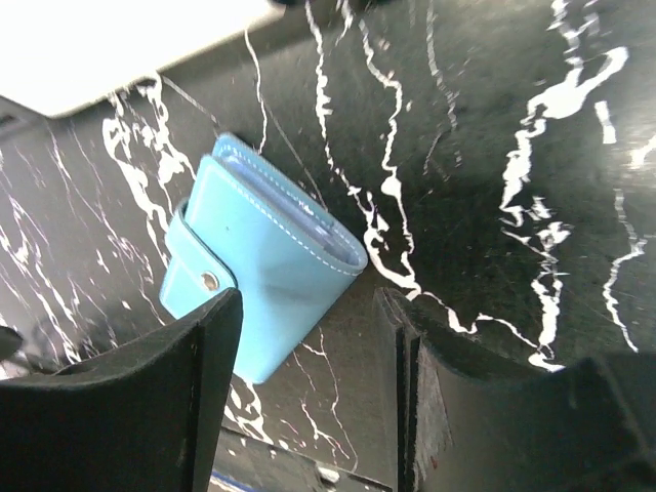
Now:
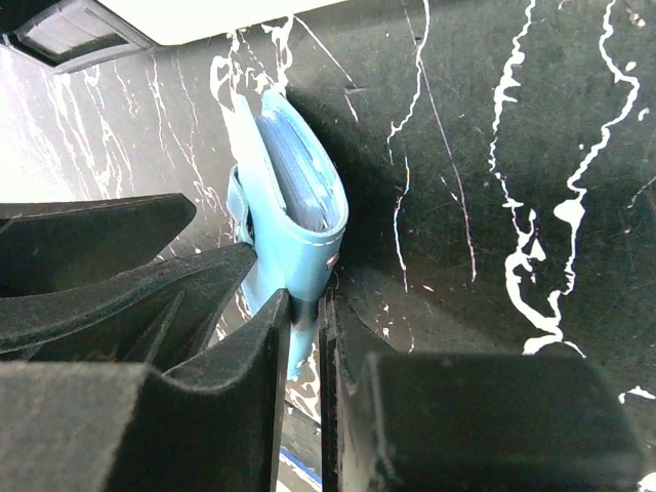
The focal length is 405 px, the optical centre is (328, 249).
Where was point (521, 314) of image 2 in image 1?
[387, 279]
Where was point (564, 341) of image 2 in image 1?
[423, 293]
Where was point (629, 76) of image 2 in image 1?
[393, 81]
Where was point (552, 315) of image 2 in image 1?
[408, 273]
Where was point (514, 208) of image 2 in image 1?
[355, 194]
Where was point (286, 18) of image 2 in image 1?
[155, 81]
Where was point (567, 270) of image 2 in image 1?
[405, 233]
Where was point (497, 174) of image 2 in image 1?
[337, 170]
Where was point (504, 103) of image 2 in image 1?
[324, 115]
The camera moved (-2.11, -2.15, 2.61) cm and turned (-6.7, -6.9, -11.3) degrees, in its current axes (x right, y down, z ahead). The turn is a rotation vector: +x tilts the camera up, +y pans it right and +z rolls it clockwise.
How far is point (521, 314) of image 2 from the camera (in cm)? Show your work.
Same point in image 1: (387, 279)
Lens distortion: small
With the camera's turn undone = (387, 279) rotated by (6.7, 6.9, 11.3) degrees = (435, 248)
Parallax in x = 435 − 521 = -86 px
Pixels from centre = 435 − 328 = 107 px
Depth = (focal length × move right − pixels from centre × move ahead) / parallax = (405 × (-2.11) − 107 × 2.61) / (-86) = (-854.55 − 279.27) / (-86) = -1133.82 / (-86) = 13.2 cm
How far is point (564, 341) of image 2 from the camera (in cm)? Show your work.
Same point in image 1: (423, 293)
Lens distortion: small
With the camera's turn undone = (423, 293) rotated by (6.7, 6.9, 11.3) degrees = (469, 270)
Parallax in x = 469 − 564 = -95 px
Pixels from centre = 469 − 328 = 141 px
Depth = (focal length × move right − pixels from centre × move ahead) / parallax = (405 × (-2.11) − 141 × 2.61) / (-95) = (-854.55 − 368.01) / (-95) = -1222.56 / (-95) = 12.9 cm
